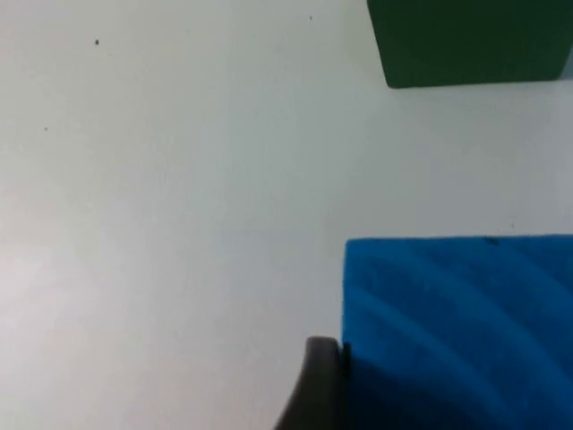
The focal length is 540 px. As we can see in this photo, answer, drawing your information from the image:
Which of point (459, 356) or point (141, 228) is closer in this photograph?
point (459, 356)

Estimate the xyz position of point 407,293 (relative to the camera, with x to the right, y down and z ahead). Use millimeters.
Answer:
(26, 13, 116)

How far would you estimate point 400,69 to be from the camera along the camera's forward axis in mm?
164

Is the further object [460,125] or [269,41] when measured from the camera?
[269,41]

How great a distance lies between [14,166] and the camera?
0.714 feet

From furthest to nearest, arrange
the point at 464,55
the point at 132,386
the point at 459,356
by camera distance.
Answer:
the point at 132,386 > the point at 464,55 > the point at 459,356

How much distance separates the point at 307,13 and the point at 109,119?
8.4 centimetres

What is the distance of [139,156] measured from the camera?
0.202m

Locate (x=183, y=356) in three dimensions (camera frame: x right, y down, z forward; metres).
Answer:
(-0.033, 0.041, 0.178)

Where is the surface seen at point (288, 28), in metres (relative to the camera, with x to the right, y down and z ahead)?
(0.001, -0.072, 0.196)

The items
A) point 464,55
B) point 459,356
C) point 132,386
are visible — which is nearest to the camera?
point 459,356

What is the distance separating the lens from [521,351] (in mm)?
105

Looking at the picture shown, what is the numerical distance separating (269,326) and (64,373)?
0.075 m

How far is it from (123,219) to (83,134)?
0.132 ft

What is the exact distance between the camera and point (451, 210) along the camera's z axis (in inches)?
6.48

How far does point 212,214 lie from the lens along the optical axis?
0.188 m

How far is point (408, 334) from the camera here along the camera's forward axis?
0.113m

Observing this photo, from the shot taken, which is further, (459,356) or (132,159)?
(132,159)

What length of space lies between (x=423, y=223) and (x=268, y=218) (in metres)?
0.050

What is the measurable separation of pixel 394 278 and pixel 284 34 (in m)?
0.115

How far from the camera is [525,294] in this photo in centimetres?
10.9

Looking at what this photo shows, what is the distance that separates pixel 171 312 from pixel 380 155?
0.086 metres

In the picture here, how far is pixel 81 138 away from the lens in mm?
211
